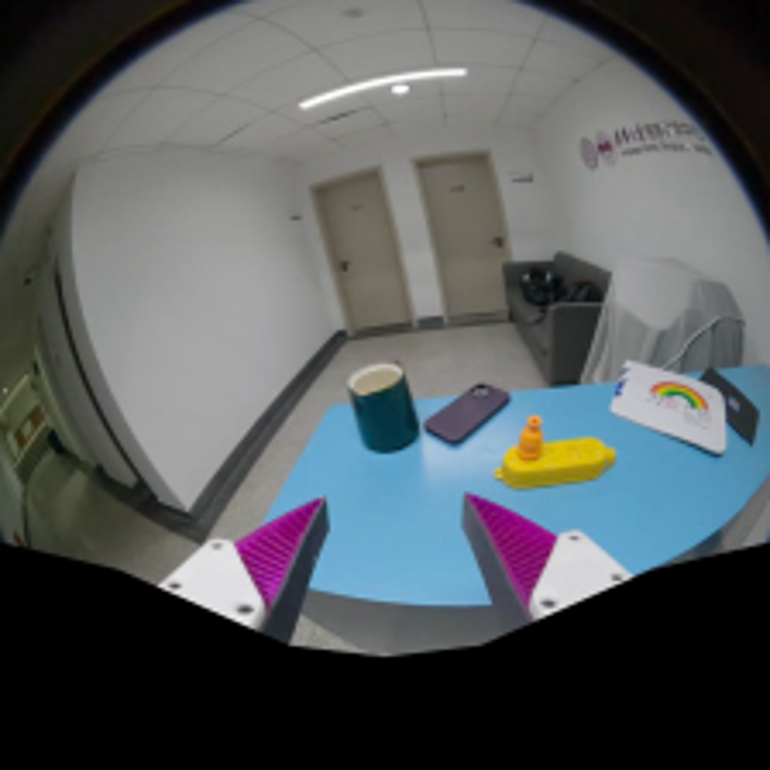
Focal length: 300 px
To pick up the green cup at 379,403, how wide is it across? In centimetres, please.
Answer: 9 centimetres.
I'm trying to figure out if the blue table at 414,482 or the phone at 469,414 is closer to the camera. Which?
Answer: The blue table.
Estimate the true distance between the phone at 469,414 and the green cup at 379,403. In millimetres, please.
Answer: 167 millimetres.
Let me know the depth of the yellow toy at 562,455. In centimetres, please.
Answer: 34 centimetres.
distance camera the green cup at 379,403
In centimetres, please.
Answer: 44 centimetres.
